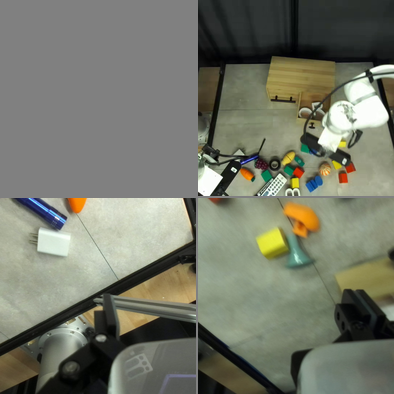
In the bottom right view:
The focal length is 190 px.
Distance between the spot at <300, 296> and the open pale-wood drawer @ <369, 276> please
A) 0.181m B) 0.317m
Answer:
A)
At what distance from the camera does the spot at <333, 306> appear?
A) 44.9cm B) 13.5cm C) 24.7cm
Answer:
A)
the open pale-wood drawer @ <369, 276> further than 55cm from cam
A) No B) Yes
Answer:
A)
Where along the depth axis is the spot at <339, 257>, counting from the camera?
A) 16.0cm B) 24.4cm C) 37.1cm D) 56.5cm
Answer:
C)
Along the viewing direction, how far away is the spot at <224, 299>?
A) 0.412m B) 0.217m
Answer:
A)
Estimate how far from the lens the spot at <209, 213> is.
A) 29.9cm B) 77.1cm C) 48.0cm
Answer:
A)
